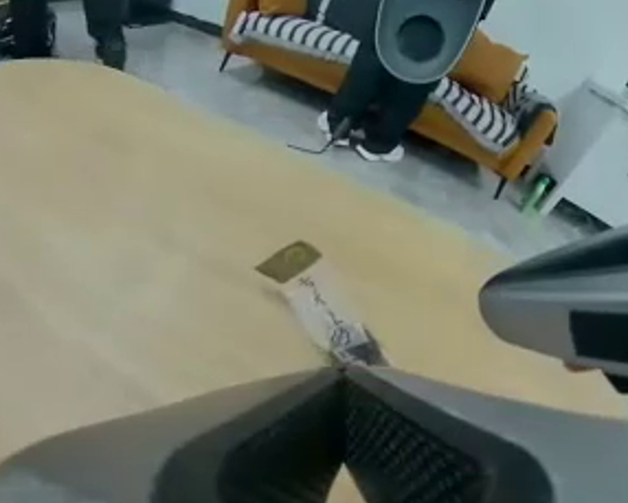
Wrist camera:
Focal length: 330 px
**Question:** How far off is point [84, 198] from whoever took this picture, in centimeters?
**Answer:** 26.0 centimeters

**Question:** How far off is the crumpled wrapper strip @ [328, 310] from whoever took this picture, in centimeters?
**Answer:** 25.1 centimeters

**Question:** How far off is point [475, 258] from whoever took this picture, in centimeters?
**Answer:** 37.8 centimeters

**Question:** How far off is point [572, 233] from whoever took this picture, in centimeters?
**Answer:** 158.9 centimeters

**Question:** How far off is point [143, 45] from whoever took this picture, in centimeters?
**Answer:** 160.1 centimeters

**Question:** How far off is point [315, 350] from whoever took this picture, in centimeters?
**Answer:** 23.9 centimeters

